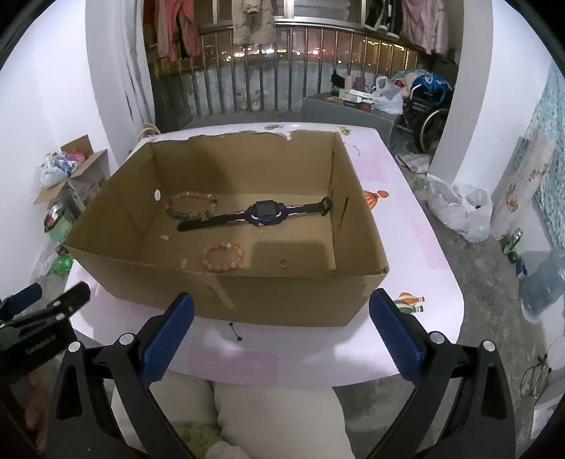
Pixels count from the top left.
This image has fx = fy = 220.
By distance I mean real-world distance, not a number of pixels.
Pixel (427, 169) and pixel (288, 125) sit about 126.6 centimeters from each other.
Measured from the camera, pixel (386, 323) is 8.5 centimeters away.
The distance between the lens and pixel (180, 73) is 167.1 centimeters.
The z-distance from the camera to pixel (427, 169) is 125.8 centimeters.
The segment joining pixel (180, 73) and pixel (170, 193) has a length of 227.5 centimeters.
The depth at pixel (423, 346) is 5.9 centimeters.
